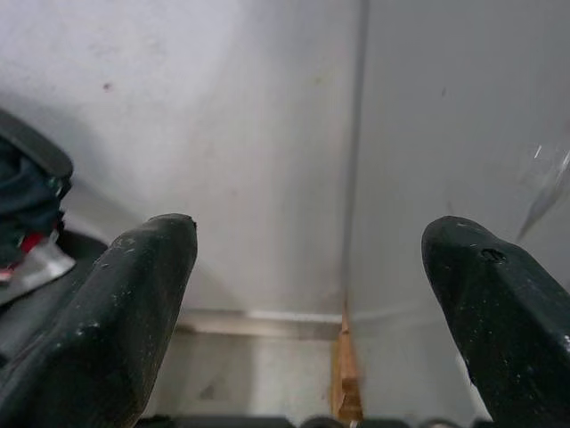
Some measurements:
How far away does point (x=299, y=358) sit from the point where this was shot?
0.902 metres or so.
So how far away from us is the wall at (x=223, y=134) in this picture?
0.630 metres, roughly.
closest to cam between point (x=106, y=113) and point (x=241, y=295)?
Point (x=106, y=113) is in front.
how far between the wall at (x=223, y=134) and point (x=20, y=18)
I get 0.332 metres.
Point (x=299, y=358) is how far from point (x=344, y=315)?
Around 0.164 metres.
